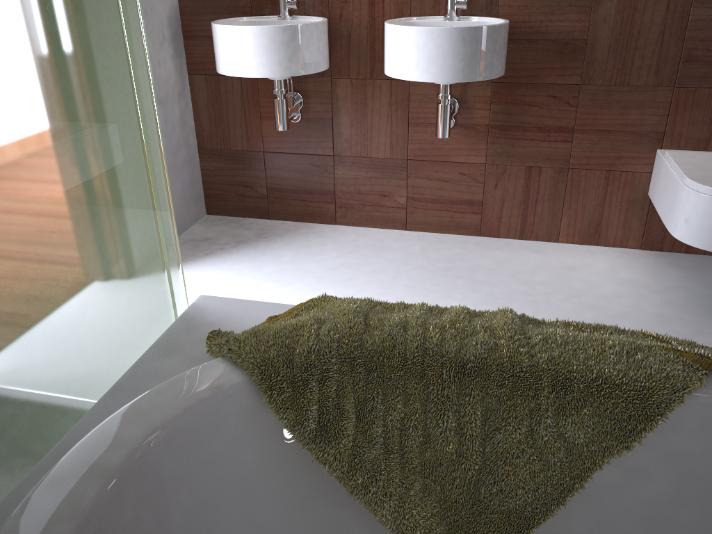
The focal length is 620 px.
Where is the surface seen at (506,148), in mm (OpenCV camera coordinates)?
(590, -465, 2417)

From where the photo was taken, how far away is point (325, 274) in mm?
2313

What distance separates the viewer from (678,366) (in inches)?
36.0

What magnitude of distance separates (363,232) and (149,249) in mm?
1638

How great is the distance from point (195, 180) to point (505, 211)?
53.5 inches

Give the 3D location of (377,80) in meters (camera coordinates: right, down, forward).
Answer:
(0.09, -0.73, 2.42)

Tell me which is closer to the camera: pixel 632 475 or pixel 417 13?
pixel 632 475

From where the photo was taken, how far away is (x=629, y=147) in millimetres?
2306

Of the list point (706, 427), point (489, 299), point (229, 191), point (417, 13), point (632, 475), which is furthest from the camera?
point (229, 191)

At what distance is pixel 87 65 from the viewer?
0.88 metres

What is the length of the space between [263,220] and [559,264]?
4.27 ft

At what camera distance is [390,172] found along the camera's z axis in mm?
2575

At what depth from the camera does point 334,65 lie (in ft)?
8.00

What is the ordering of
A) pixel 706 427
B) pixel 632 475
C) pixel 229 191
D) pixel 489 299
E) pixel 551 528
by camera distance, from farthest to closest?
pixel 229 191 → pixel 489 299 → pixel 551 528 → pixel 632 475 → pixel 706 427

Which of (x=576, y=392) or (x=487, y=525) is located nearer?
(x=576, y=392)

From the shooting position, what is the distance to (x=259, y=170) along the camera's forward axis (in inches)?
107

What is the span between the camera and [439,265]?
7.78 feet

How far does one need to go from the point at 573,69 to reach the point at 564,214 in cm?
56

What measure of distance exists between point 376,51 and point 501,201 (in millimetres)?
779

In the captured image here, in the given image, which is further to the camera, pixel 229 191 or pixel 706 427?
pixel 229 191

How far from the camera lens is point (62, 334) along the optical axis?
2.89 feet

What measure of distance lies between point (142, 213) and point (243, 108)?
167 cm

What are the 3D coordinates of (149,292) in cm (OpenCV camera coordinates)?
(-37, 4, 109)
